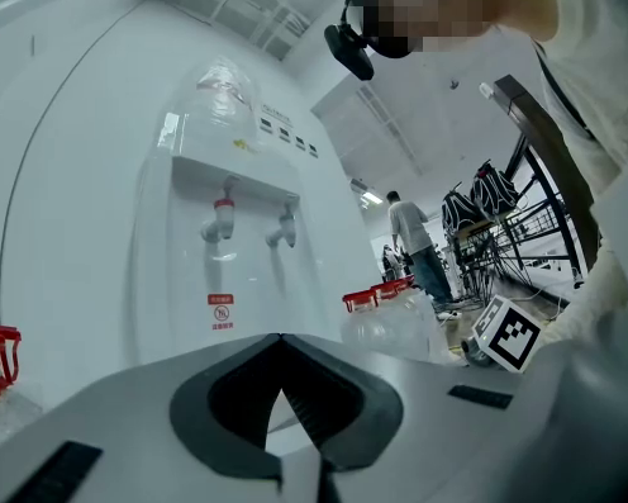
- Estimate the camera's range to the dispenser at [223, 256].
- 24.1 cm.
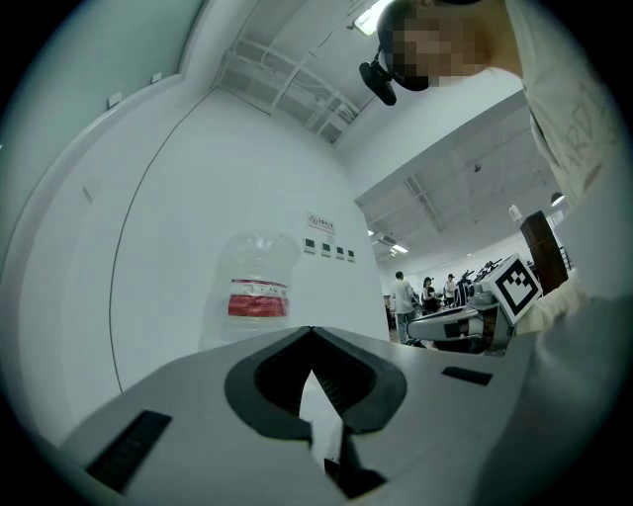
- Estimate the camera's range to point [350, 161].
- 180.2 cm.
